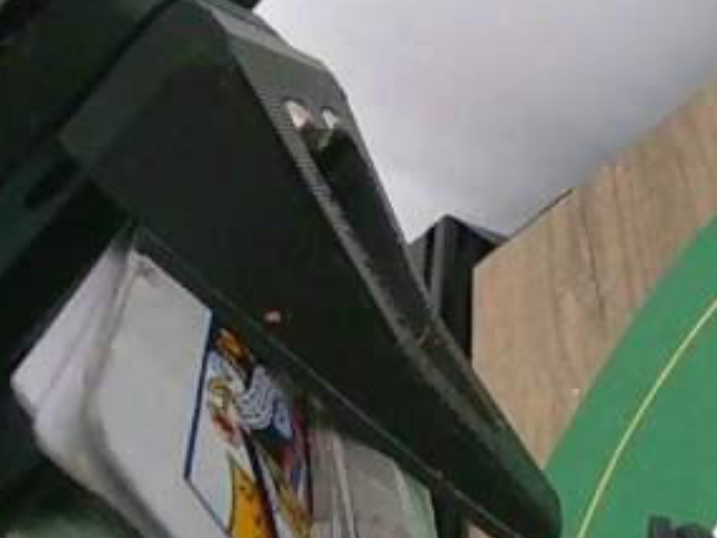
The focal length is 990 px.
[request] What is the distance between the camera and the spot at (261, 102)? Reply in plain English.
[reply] The spot at (261, 102) appears at a camera distance of 0.099 meters.
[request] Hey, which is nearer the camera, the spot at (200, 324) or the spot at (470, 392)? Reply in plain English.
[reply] Of the spot at (200, 324) and the spot at (470, 392), the one in front from the camera's view is the spot at (200, 324).
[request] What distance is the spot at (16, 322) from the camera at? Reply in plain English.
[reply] The spot at (16, 322) sits 0.116 meters from the camera.
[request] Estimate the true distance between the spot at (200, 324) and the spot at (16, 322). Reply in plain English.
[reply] As the crow flies, the spot at (200, 324) to the spot at (16, 322) is 0.028 meters.
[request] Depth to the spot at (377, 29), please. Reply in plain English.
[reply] From where the picture was taken, the spot at (377, 29) is about 0.549 meters away.
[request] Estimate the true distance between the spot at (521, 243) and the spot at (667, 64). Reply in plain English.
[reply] The distance separating the spot at (521, 243) and the spot at (667, 64) is roughly 0.132 meters.
